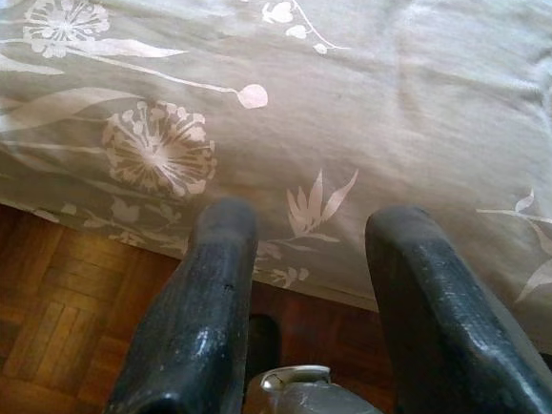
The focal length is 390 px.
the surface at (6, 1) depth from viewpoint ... 27 centimeters.
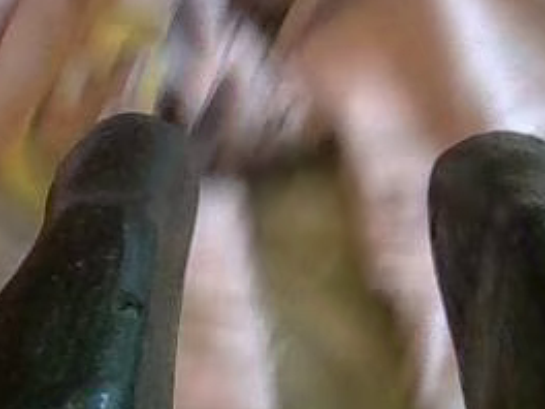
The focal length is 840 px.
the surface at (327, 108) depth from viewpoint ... 33 centimeters.
